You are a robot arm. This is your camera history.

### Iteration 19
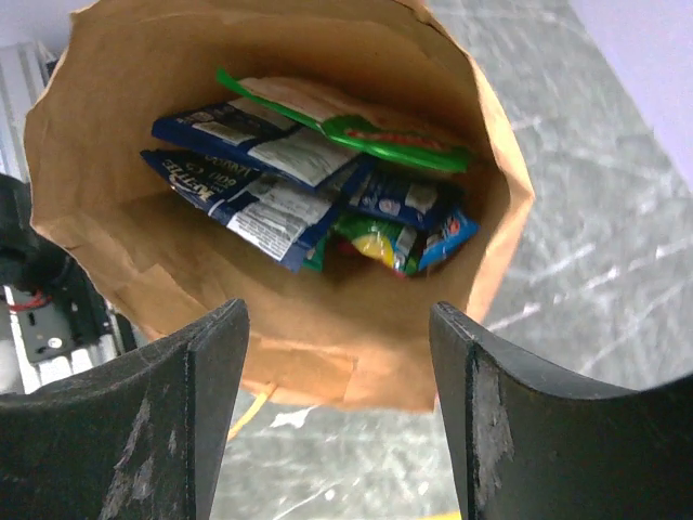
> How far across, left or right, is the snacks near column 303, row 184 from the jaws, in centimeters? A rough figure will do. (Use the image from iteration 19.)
4 centimeters to the left.

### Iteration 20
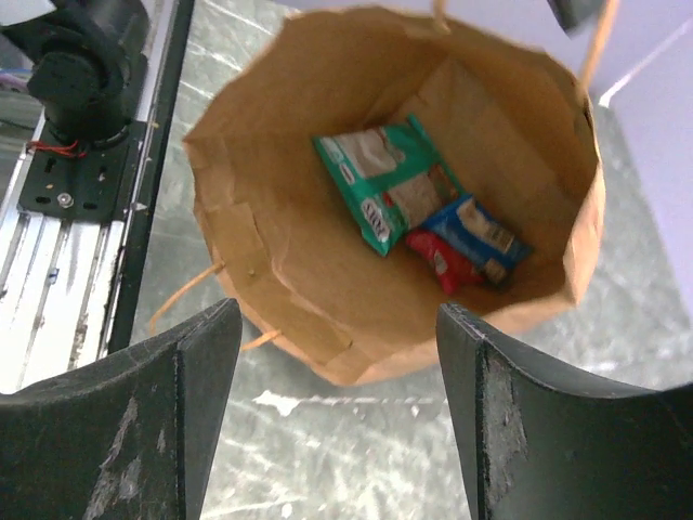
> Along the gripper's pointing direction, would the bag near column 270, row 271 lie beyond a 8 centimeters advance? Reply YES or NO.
YES.

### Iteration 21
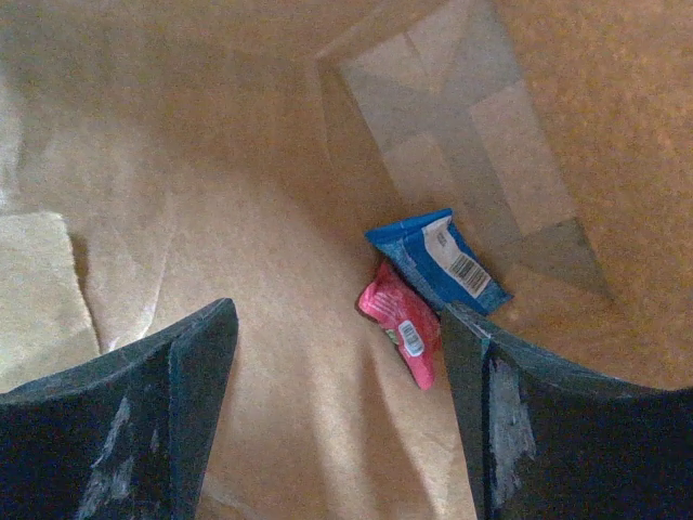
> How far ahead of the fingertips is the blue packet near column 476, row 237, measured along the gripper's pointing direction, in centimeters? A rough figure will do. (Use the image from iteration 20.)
23 centimeters.
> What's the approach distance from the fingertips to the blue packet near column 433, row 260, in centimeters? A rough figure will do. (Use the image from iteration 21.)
12 centimeters.
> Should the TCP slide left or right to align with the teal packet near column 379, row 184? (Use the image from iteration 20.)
Right.
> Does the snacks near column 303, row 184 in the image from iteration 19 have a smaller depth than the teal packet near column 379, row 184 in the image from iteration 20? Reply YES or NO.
YES.
